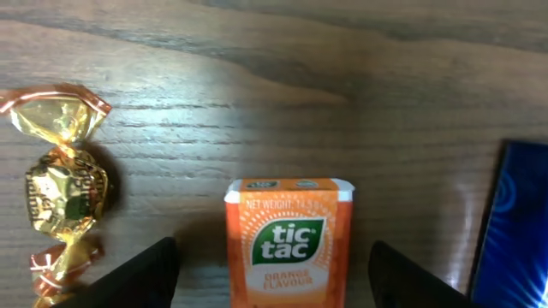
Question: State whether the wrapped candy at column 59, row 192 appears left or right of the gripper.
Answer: left

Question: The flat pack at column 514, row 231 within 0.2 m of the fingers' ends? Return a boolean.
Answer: true

